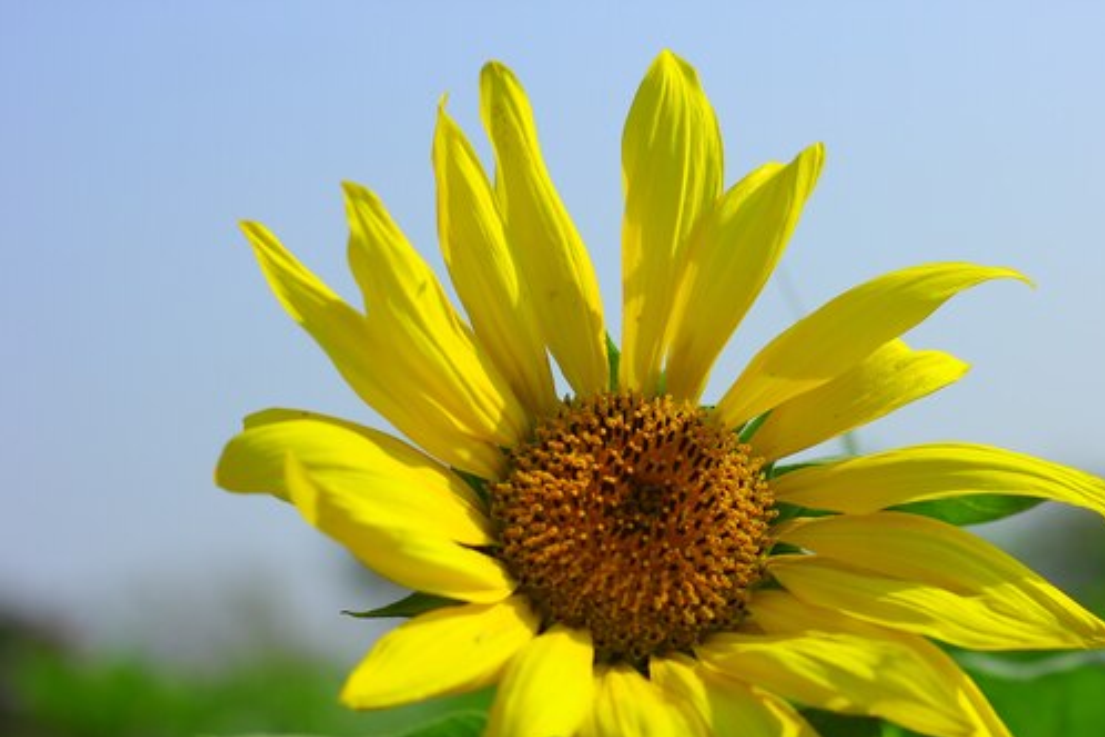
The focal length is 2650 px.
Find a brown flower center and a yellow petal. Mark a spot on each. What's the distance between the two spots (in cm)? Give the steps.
Brown flower center: at (635, 522), depth ≈ 48.4 cm
Yellow petal: at (946, 480), depth ≈ 45.9 cm
Gap across the image ≈ 5.5 cm
Depth gap = 48.4 − 45.9 = 2.5 cm
Straight-line distance = √(gap across the image² + depth gap²) = √(5.5² + 2.5²) = 6.0 cm
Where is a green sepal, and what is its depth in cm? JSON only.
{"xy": [970, 509], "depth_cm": 48.0}
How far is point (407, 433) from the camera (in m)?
0.450
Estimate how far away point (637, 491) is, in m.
0.490
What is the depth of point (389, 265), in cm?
44.3
